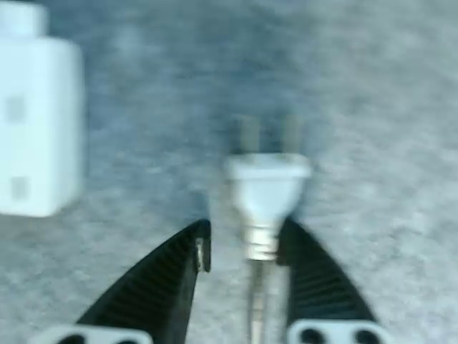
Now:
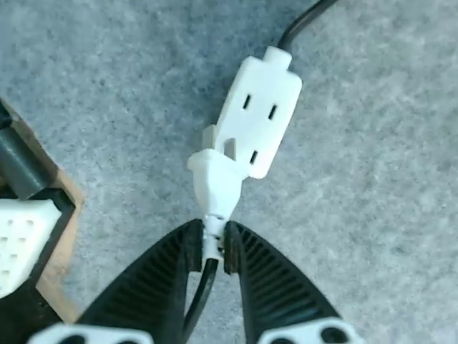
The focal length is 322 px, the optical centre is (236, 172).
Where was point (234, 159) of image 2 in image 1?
moved
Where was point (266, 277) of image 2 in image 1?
on the gripper
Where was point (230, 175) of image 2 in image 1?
moved
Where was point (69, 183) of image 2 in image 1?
out of view
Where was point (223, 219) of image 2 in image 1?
moved
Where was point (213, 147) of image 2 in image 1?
moved
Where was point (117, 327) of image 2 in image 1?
on the gripper
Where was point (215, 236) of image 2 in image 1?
moved
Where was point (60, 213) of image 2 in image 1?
out of view
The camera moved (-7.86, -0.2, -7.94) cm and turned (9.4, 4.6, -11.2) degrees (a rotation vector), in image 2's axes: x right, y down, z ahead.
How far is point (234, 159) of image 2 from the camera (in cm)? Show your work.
Match in image 1: it moved, so can't triangulate
Estimated depth ≈ 14.2 cm
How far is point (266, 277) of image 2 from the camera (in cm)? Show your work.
Match in image 1: it moves with the camera, so can't triangulate
Estimated depth ≈ 9.8 cm
